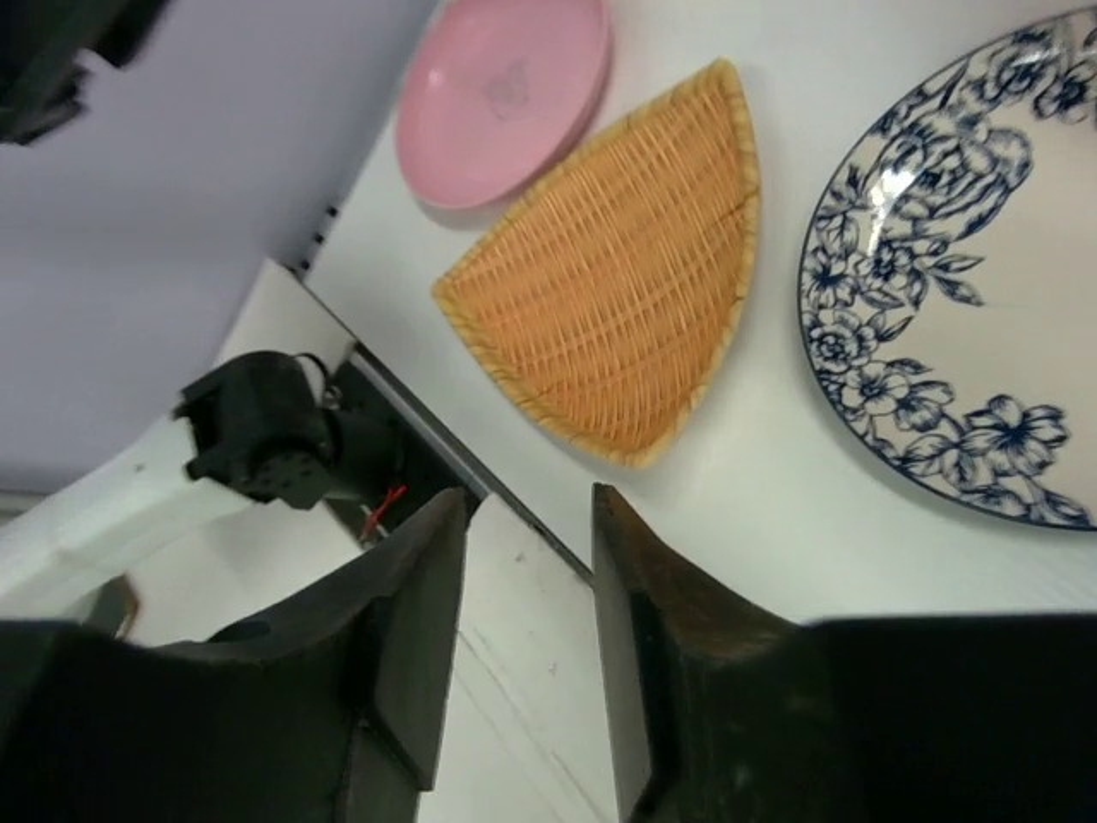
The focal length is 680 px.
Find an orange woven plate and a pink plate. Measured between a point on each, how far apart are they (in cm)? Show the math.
Orange woven plate: at (595, 304), depth ≈ 41.4 cm
Pink plate: at (504, 81), depth ≈ 50.7 cm
Gap across the image ≈ 19.4 cm
Depth gap = 50.7 − 41.4 = 9.3 cm
Total distance = √(gap across the image² + depth gap²) = √(19.4² + 9.3²) = 21.5 cm
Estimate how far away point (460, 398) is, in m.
0.478
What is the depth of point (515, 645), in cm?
40.9
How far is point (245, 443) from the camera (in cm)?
38.0
